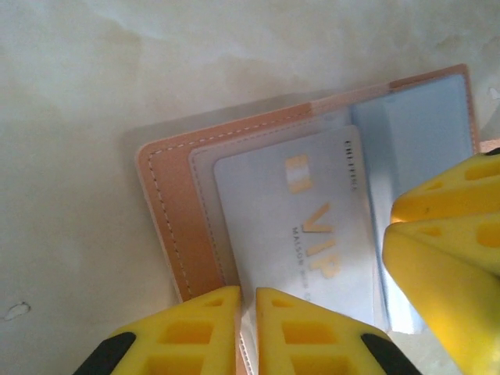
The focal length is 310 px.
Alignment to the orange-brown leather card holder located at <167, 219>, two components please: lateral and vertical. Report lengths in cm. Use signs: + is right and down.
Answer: -2.2, -2.8
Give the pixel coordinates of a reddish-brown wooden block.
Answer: not visible
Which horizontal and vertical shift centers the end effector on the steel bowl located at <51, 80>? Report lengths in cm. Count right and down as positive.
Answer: not found
